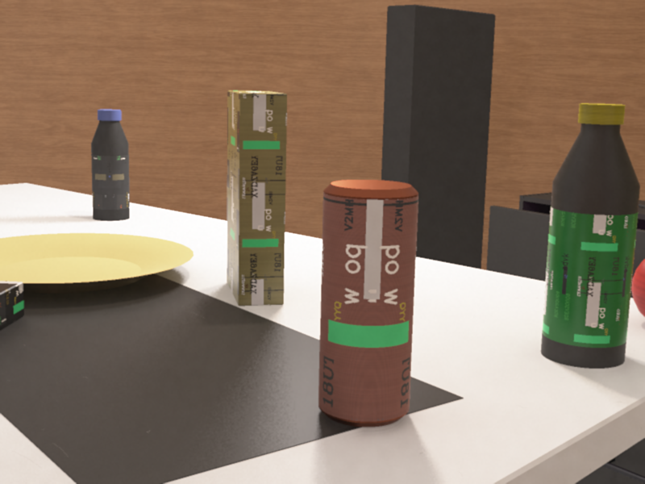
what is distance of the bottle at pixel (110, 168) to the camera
115.9 cm
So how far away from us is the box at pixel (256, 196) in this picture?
74.7 cm
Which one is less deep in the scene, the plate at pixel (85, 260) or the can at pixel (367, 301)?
the can
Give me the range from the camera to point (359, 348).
49.2 cm
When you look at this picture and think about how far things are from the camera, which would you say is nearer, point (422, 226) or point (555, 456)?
point (555, 456)
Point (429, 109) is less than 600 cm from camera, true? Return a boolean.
true
